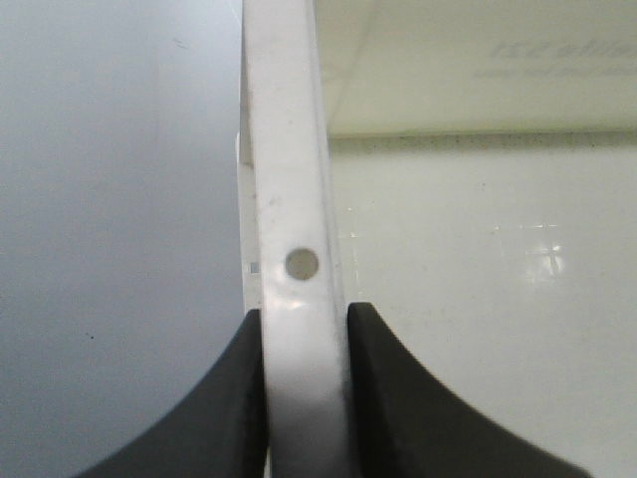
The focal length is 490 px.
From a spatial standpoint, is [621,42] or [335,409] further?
[621,42]

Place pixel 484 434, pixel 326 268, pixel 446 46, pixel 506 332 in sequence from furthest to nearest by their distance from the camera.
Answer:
pixel 506 332 → pixel 446 46 → pixel 326 268 → pixel 484 434

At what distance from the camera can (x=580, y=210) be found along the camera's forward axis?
1.131 ft

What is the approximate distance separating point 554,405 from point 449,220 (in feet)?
0.412

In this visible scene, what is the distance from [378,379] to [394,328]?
0.734 feet

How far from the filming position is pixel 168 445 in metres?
0.068

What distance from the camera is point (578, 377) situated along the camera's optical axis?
0.307m

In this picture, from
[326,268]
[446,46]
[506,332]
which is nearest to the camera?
[326,268]

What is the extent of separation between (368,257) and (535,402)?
0.127m

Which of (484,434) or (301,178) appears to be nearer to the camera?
(484,434)

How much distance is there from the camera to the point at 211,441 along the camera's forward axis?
0.068 meters

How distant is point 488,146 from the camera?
35.0cm

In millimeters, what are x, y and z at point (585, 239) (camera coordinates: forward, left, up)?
(339, -191, -14)

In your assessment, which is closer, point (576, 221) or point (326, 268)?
point (326, 268)

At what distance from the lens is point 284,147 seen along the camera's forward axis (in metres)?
0.103

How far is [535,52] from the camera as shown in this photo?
0.244 meters

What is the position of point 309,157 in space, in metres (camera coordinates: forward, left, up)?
(0.102, -0.001, 0.012)

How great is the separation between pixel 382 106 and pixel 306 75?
0.188m

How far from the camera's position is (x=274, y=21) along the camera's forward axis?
0.110 meters

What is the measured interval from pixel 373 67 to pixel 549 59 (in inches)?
3.69

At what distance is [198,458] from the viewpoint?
6.4 centimetres

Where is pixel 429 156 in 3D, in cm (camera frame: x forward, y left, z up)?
(34.3, -8.6, 4.2)

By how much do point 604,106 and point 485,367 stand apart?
183 millimetres
